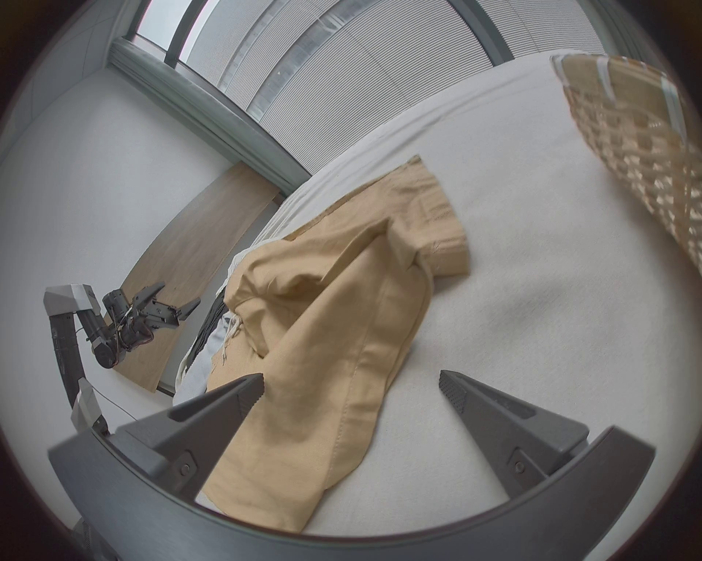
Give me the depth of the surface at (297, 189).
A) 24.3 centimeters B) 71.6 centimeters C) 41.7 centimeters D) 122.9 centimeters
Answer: D
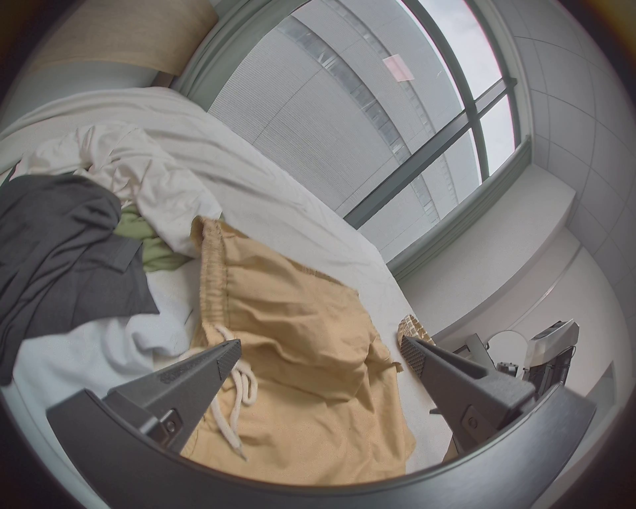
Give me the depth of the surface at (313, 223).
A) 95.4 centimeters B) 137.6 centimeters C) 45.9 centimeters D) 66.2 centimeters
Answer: D
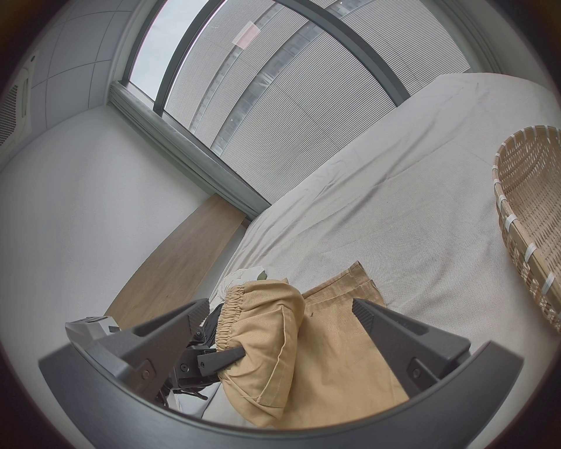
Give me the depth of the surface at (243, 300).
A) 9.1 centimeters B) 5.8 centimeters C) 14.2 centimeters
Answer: C
